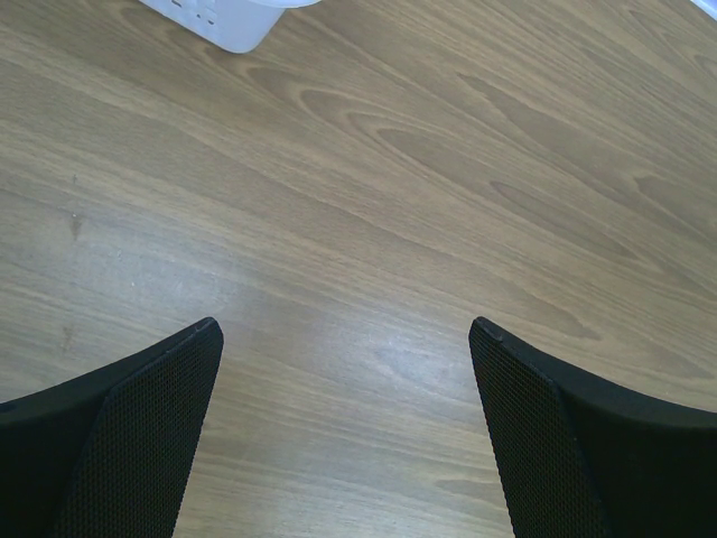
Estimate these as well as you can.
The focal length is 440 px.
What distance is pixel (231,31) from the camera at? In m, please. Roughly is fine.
The picture puts pixel (231,31) at a depth of 0.24m.
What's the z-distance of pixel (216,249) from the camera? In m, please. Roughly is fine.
Looking through the camera, pixel (216,249) is about 0.25m away.
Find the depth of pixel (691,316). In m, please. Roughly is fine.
Pixel (691,316) sits 0.38m from the camera.
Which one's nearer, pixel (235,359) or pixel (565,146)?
The nearer to the camera, of pixel (235,359) and pixel (565,146), is pixel (235,359).
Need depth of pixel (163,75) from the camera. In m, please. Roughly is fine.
The z-distance from the camera to pixel (163,75) is 0.26m.
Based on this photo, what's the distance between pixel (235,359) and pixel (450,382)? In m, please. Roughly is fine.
The distance of pixel (235,359) from pixel (450,382) is about 0.14m.
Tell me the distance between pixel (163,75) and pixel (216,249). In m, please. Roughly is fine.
The 3D distance between pixel (163,75) and pixel (216,249) comes to 0.11m.
